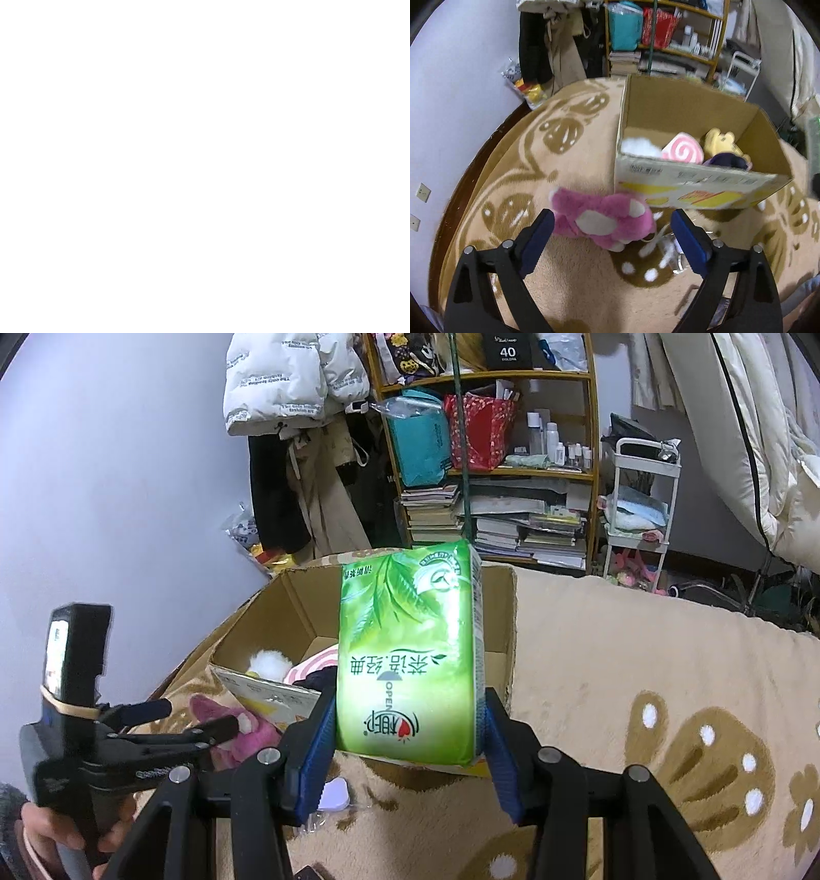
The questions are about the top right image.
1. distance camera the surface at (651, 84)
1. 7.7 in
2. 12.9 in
1
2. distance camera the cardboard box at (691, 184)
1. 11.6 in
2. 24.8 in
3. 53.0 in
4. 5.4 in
4
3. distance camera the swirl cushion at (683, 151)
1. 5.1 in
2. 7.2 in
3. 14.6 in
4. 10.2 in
2
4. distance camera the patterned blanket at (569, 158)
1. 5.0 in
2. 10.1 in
2
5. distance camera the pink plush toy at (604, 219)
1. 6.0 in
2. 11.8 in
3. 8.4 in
1
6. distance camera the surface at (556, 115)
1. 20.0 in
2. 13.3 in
2
